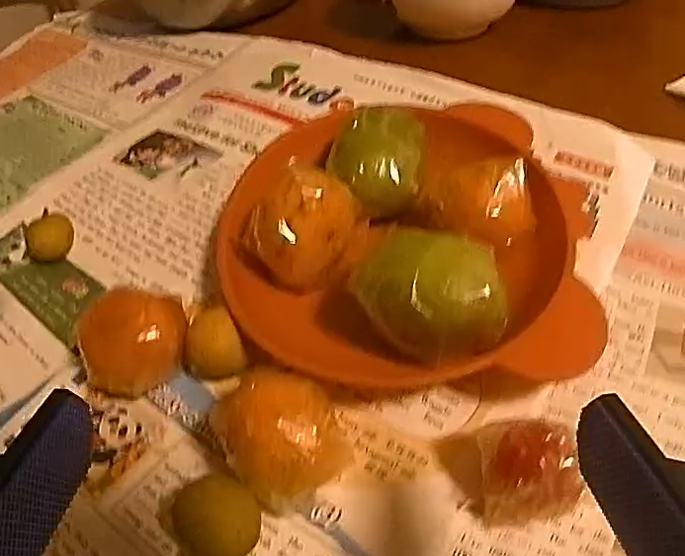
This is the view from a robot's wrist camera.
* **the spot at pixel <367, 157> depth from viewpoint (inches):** 9.4
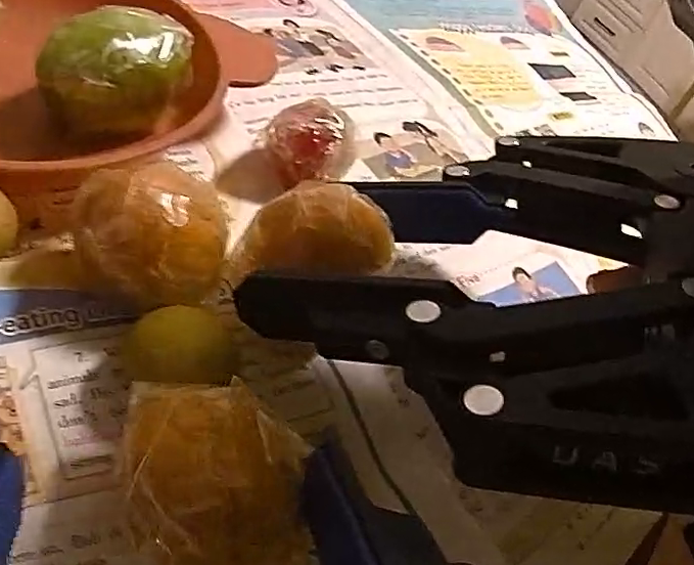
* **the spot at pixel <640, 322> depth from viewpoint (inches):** 4.6
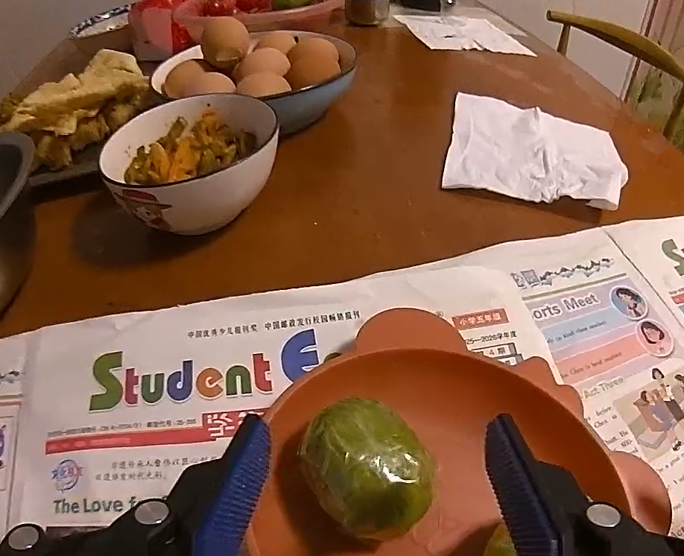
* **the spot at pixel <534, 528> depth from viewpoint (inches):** 2.9
